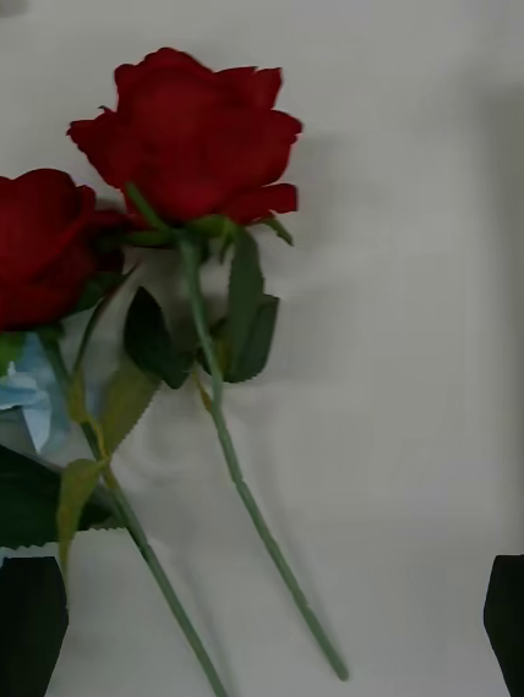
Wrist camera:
### I want the depth gap: how far behind the surface at 234,239 is the surface at 96,378 in centimetres? Roughly is fine.
6 cm

### Measure the straight-line distance from the surface at 383,522 to the surface at 463,409. In centimetres, please. Roughly is fine.
7 cm

### Give the 3D distance separating the surface at 96,378 and the surface at 234,239. In centimetres, please. Roughly is fine.
11 cm

### What's the as-the-crow-flies distance from the surface at 397,382 to the surface at 37,358 in centimetres? Roughly is fine.
17 cm

### What is the distance between the camera and the surface at 37,358 in centimetres? Roughly is fine.
21 cm

### Give me the depth of the surface at 397,382. In centimetres, please. Roughly is fine.
24 cm

### Tell me if the surface at 383,522 is nearer to the camera than 10 cm.
no

